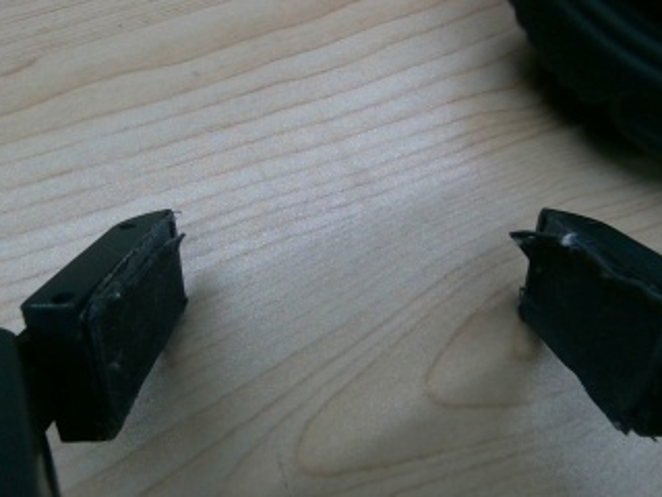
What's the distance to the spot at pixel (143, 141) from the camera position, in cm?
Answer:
The depth is 11.9 centimeters.
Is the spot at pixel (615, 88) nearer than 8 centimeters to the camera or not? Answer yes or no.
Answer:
No.
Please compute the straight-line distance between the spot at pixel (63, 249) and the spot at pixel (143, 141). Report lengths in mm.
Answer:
~35 millimeters
